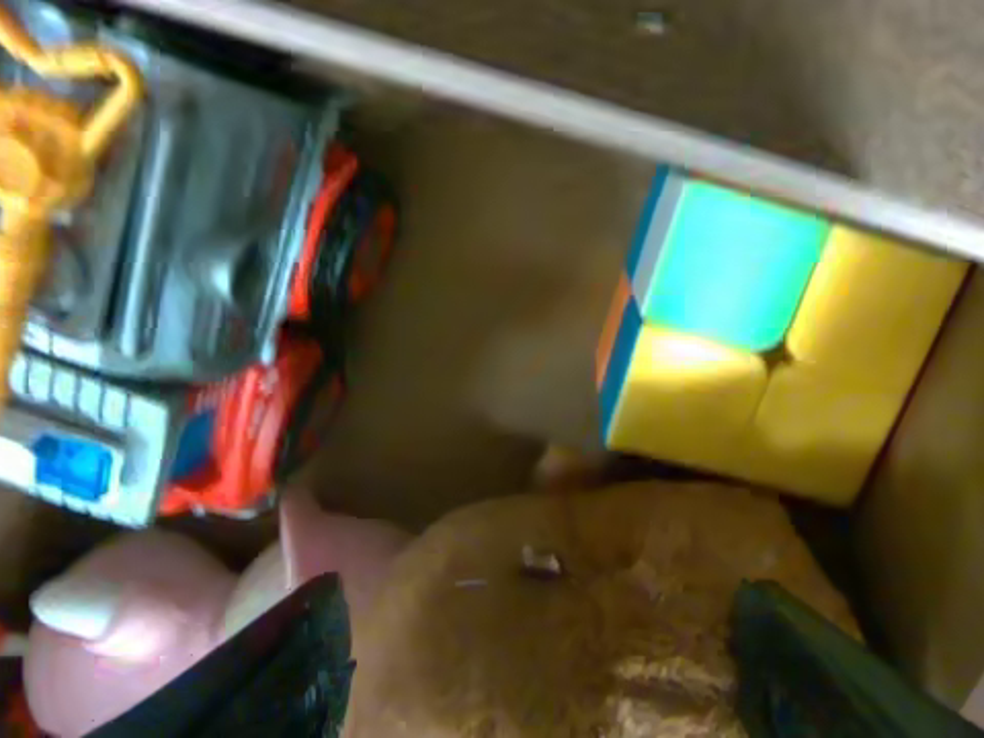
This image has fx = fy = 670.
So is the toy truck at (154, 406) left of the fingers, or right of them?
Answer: Left
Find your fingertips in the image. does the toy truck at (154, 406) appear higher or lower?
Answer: Higher
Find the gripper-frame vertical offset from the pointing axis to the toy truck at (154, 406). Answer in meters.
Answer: Up 0.022 meters
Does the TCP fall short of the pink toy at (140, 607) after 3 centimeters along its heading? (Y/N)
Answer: Y
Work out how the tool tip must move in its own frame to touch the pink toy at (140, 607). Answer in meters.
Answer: Left 0.093 meters, down 0.041 meters, forward 0.041 meters
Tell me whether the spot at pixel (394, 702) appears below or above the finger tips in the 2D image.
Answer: Below
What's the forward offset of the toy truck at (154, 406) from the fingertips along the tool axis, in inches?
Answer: About 0.8 inches
